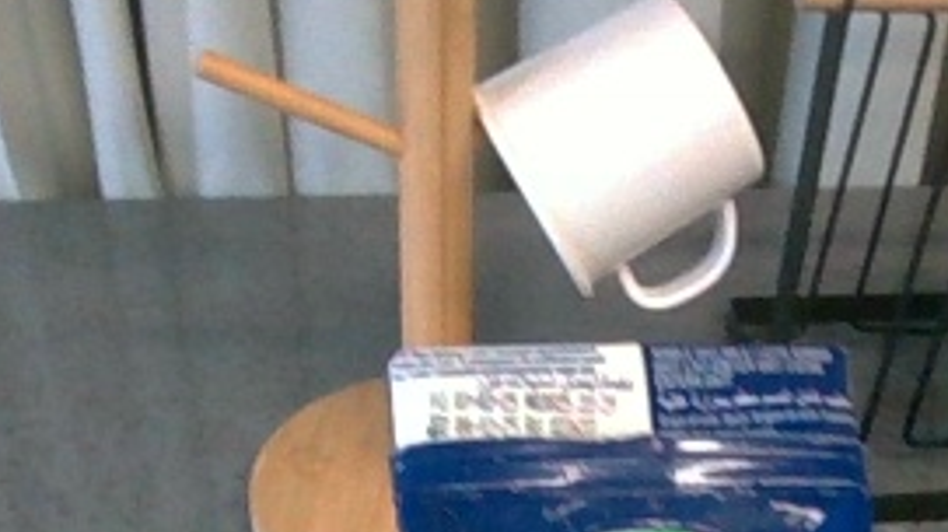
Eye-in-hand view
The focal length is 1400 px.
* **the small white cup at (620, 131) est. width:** 67 mm
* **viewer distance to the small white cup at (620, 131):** 399 mm
